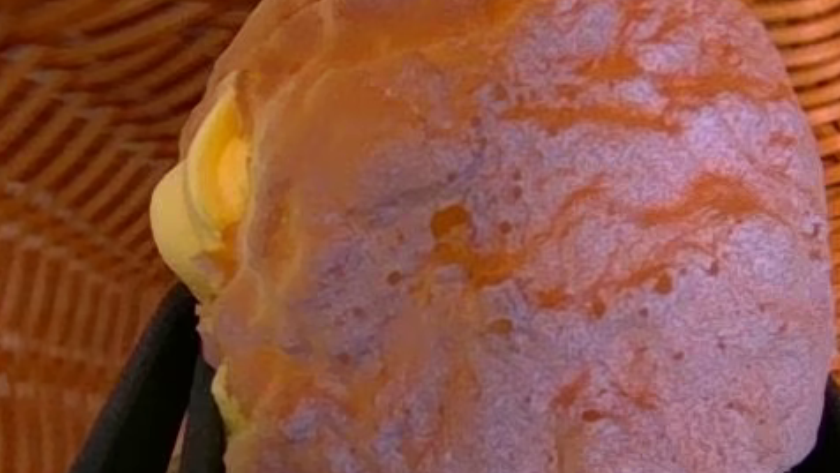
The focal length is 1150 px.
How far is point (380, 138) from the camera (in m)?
0.09
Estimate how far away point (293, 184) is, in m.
0.10
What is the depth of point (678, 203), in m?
0.09
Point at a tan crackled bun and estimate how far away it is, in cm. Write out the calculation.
Position in the image: (498, 179)
Edge pixels: (223, 392), (824, 226)
Size in pixels = √((824 - 223)² + (392 - 226)²) = 624 px
Physical size ≈ 5.1 cm
Distance = focal length · physical size / size in pixels = 1150 · 5.1 / 624 = 9.4 cm
